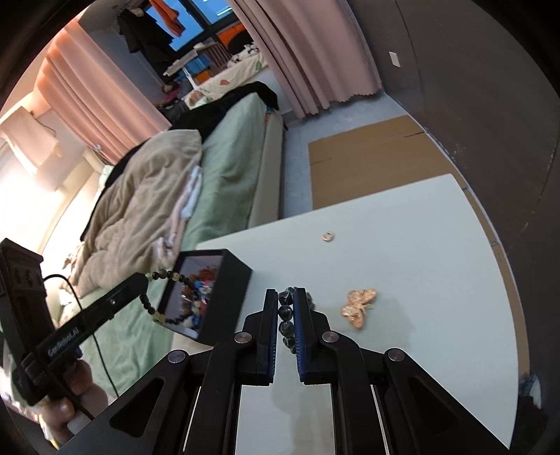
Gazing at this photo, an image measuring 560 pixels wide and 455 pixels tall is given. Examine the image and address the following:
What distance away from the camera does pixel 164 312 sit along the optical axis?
26.2 cm

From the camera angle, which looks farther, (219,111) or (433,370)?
(219,111)

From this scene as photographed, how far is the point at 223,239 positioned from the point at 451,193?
13.87 inches

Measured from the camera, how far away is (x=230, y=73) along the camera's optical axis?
1.214 meters

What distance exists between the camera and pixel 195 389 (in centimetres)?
6.0

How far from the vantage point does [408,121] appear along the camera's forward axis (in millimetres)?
942

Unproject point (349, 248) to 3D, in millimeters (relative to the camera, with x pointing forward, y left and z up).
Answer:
(242, -77, -9)

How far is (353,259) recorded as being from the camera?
232mm

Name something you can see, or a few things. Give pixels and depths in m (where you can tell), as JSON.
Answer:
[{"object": "white table", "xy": [420, 252], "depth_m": 0.194}, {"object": "dark bead bracelet", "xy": [165, 298]}]

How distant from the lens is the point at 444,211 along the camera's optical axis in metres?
0.197

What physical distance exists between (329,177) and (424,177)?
17.71 inches

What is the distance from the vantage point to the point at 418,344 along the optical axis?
0.492ft

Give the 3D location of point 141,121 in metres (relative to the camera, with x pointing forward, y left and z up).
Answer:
(1.382, 1.247, 1.055)

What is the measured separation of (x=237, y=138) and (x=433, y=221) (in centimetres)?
70.0

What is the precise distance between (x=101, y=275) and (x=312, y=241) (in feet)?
2.272

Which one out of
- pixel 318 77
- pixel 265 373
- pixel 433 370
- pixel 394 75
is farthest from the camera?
pixel 318 77

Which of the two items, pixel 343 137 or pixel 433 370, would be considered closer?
pixel 433 370

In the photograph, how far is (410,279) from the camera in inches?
7.35
